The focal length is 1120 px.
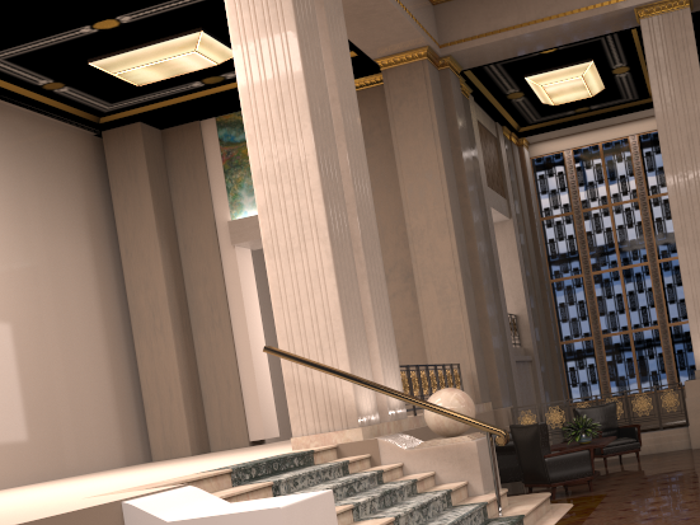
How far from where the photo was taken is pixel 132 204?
18.2 m

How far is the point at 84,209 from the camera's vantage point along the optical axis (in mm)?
17799

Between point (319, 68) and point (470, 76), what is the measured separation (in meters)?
7.87

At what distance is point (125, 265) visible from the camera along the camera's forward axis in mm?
18128

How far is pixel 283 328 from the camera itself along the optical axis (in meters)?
11.0

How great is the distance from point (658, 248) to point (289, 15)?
14.1 meters

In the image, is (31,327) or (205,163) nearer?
(31,327)

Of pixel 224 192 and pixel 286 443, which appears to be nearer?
pixel 286 443

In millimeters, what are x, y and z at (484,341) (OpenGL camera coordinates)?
(2036, -1192, -16883)

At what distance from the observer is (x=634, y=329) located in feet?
76.6

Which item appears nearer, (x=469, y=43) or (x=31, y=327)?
(x=31, y=327)

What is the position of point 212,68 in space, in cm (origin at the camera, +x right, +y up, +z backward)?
(-199, 279, -1673)

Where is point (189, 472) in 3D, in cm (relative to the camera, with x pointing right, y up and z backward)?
(-132, -172, -910)

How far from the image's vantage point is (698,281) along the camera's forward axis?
1598 cm

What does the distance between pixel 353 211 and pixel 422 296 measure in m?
4.77

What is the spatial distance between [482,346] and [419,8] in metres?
4.96

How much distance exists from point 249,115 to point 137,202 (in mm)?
7261

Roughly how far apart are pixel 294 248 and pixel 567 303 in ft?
45.4

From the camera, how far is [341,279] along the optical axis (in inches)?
435

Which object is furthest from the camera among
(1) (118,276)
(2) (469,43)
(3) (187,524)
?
(1) (118,276)

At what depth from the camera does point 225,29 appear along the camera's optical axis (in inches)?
604

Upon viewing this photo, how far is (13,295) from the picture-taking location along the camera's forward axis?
50.9 ft

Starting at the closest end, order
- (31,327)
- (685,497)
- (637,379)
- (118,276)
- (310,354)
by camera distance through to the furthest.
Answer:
(685,497)
(310,354)
(31,327)
(118,276)
(637,379)
